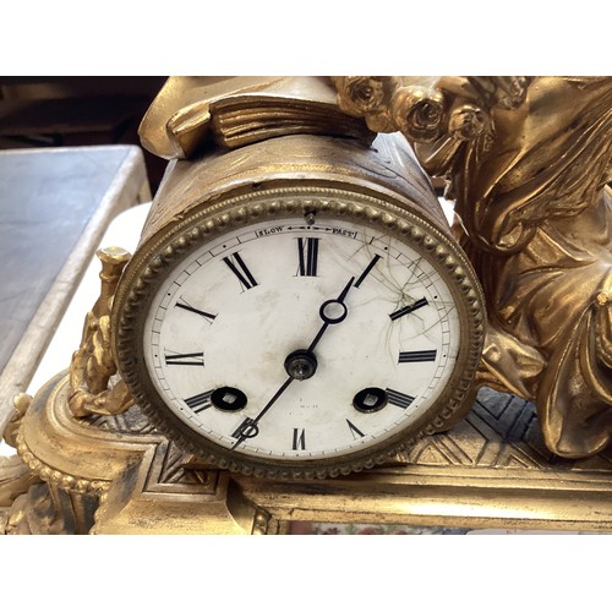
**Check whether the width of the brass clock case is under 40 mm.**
no

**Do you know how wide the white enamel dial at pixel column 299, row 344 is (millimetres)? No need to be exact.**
90 mm

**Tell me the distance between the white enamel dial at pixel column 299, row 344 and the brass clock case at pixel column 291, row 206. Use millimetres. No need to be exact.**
44 mm

